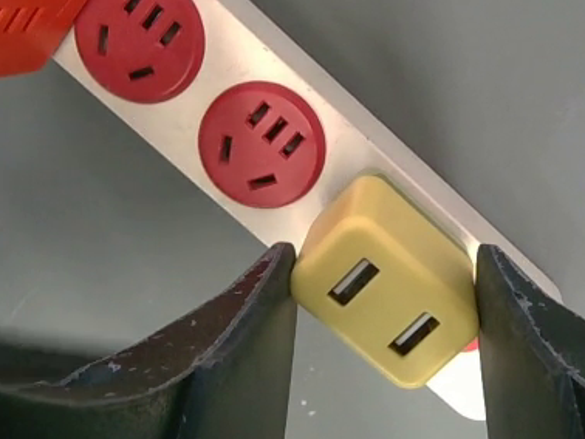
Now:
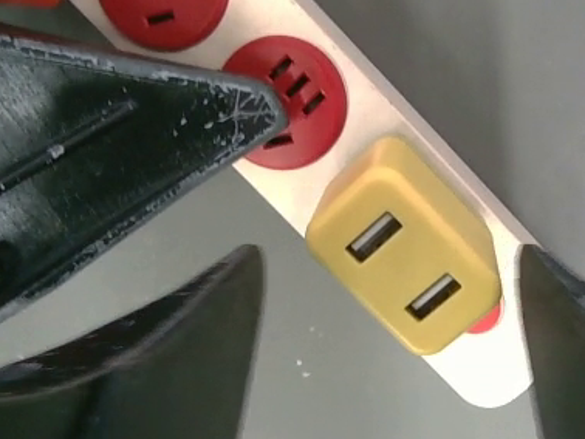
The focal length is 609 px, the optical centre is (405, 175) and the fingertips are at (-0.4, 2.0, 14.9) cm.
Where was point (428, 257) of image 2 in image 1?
[406, 298]
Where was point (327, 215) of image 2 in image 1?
[309, 260]
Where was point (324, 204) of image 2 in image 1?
[308, 244]
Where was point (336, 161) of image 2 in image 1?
[319, 198]
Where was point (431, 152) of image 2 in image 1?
[409, 183]
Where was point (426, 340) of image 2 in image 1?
[411, 374]
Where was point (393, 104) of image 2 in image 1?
[370, 138]
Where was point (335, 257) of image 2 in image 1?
[318, 302]
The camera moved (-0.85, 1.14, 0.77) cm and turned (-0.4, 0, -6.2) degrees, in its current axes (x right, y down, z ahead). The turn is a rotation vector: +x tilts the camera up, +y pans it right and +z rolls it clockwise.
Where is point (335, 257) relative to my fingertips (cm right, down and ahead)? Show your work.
In image 1: (318, 302)
Lens distortion: small
With the camera's turn undone = (318, 302) rotated by (0.4, 0, 6.2) degrees = (305, 287)
Parallax in x = 305 − 335 = -30 px
Pixels from centre = 305 − 405 = -100 px
Depth = (focal length × move right − pixels from centre × move ahead) / parallax = (609 × (-0.85) − (-100) × 0.77) / (-30) = (-517.65 − (-77)) / (-30) = -440.65 / (-30) = 14.7 cm
Right of the camera = (x − centre x) × depth / focal length = (335 − 405) × 14.7 / 609 = -1.7 cm
Down from the camera = (y − centre y) × depth / focal length = (257 − 175) × 14.7 / 609 = 2.0 cm
Offset = (right, down, depth) − fingertips = (-1.7, 2.0, 14.7) − (-0.4, 2.0, 14.9) = (-1.3, 0.0, -0.2) cm
Is that point where the fingertips would close? yes
